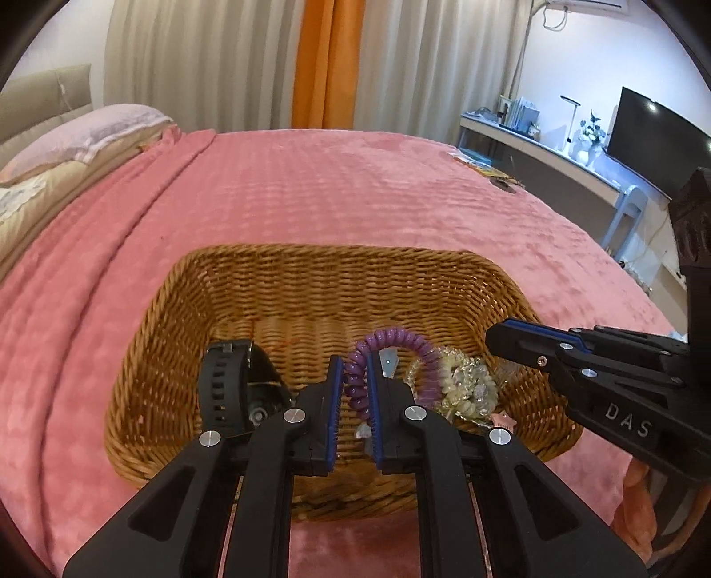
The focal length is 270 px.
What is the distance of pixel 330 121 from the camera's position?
1549 millimetres

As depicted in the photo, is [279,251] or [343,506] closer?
[343,506]

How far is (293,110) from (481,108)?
1.427m

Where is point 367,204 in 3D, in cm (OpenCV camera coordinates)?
(2.1, -14.9, 43.6)

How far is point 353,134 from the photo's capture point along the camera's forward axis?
1.013m

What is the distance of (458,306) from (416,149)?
2.868 feet

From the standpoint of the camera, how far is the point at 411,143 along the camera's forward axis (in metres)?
0.990

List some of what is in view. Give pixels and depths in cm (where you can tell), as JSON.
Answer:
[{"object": "pearl-coloured bead bracelet", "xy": [467, 387]}, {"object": "wicker basket", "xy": [285, 285], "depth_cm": 22.3}, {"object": "purple spiral bracelet", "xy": [403, 341]}, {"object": "black watch", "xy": [222, 387], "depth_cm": 10.4}]

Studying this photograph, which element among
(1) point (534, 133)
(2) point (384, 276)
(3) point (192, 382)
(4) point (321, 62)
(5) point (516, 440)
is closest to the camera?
(5) point (516, 440)

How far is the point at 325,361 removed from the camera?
0.202 meters

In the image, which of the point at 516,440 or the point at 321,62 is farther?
the point at 321,62

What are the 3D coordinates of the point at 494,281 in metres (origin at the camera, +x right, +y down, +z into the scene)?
(0.126, -0.012, 0.226)

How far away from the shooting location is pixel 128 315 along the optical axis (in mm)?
204

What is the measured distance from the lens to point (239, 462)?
6.3cm

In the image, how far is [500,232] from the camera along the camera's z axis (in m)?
0.435

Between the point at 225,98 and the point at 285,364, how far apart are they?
180.6cm

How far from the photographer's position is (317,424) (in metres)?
0.079

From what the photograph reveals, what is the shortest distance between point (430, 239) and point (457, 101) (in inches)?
78.14
